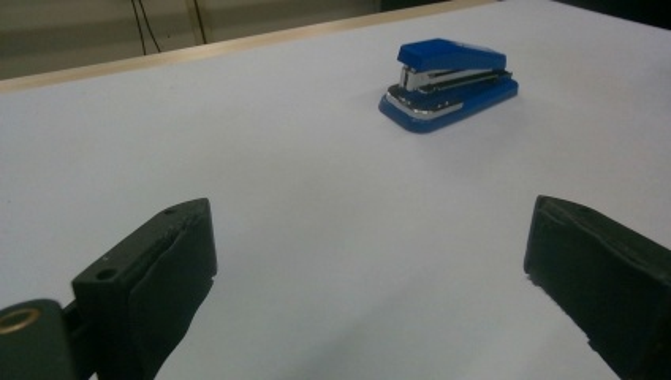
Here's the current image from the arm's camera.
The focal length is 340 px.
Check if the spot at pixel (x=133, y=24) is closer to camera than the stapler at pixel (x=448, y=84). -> no
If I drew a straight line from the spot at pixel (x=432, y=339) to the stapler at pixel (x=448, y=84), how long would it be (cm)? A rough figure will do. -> 21 centimetres
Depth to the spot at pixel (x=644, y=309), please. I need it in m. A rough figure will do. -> 0.06 metres
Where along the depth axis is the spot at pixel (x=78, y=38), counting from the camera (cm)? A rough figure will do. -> 110 centimetres
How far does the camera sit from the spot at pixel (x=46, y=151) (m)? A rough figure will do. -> 0.25 metres
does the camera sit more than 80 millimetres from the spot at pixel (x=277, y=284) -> yes
